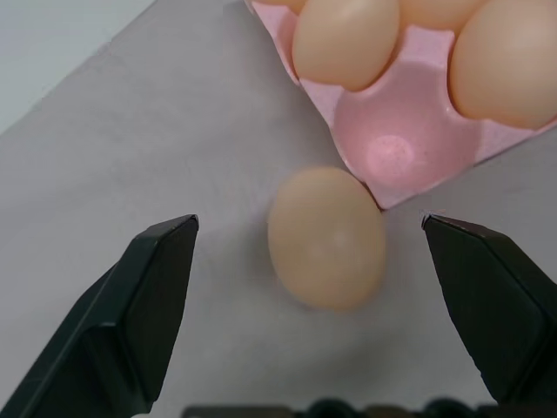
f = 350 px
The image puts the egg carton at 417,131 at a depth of 5 in.
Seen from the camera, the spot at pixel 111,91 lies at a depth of 6 in.
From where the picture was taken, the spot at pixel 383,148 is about 5 in away.
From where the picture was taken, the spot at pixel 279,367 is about 5 in away.
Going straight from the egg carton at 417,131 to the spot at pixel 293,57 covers 2 in.
